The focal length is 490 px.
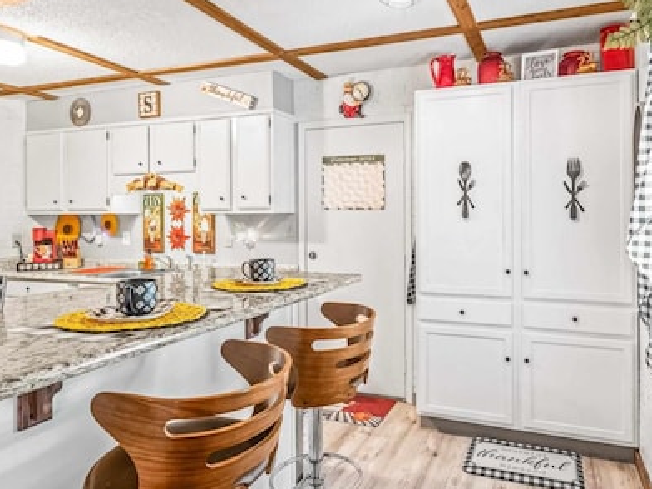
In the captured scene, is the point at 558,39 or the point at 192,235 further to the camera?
the point at 192,235

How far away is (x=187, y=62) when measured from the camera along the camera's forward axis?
11.5 feet

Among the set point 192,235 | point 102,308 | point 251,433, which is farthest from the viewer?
point 192,235

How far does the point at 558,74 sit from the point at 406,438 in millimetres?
2394

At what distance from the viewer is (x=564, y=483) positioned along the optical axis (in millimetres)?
2489

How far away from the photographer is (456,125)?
9.77 ft

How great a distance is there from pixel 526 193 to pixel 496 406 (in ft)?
4.24

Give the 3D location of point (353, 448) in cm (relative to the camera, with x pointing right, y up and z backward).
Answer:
(17, -120, -298)

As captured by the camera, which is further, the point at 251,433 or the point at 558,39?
the point at 558,39

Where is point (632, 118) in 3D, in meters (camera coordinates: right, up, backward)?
(1.68, 0.69, -2.55)

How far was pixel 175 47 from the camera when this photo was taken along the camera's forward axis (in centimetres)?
319

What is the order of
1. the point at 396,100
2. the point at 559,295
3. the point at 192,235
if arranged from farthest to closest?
the point at 192,235 > the point at 396,100 > the point at 559,295

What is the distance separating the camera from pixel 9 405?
1172mm

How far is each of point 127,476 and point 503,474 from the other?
6.78ft

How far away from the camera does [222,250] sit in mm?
4217

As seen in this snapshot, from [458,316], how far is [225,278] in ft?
4.85

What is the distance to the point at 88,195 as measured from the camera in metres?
4.43

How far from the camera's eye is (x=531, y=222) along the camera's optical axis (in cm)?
283

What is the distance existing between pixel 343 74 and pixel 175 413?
3198 mm

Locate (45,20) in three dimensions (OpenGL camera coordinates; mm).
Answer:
(-1513, 1223, -2768)

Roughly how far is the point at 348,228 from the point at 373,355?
0.98 meters

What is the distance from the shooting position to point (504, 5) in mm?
2444

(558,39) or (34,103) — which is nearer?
(558,39)
